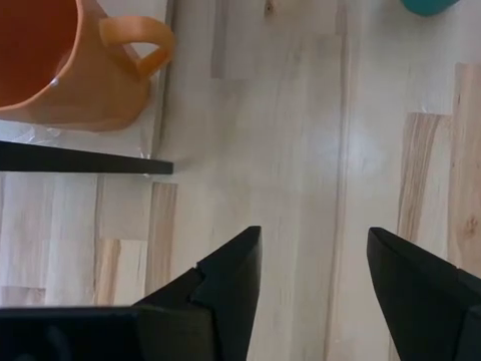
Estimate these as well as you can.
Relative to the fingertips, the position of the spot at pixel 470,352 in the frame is lower.
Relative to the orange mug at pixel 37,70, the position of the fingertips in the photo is lower.
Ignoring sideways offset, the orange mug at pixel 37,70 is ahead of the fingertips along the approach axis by 13.2 cm.
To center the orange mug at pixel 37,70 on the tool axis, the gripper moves 17.8 cm left and 5.3 cm up.
